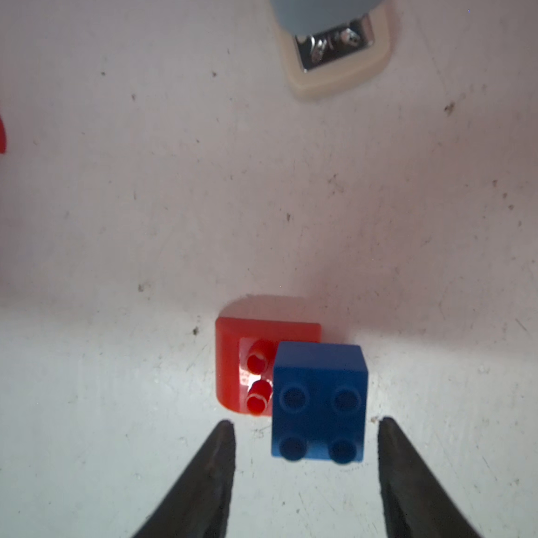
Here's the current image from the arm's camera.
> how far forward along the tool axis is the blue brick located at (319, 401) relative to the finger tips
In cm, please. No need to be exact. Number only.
1
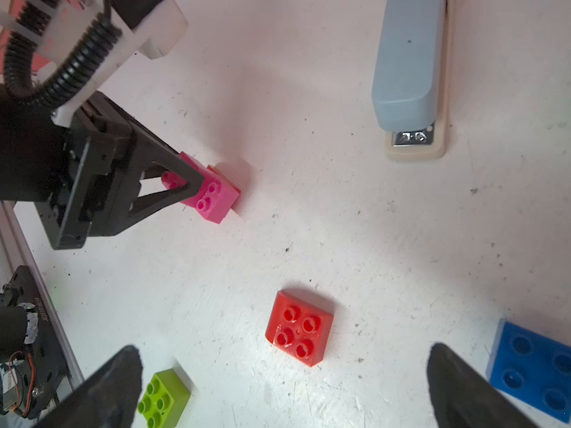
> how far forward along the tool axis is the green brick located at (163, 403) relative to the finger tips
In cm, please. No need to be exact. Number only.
8
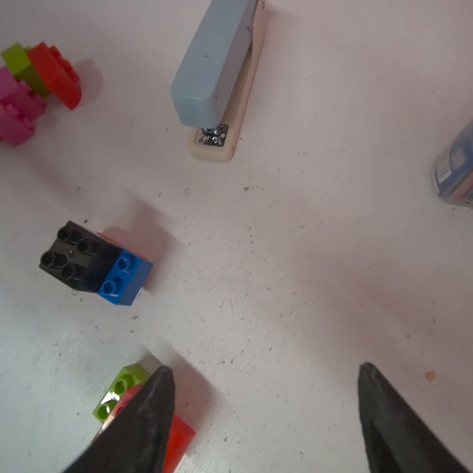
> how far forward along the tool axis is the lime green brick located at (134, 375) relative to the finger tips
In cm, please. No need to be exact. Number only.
7
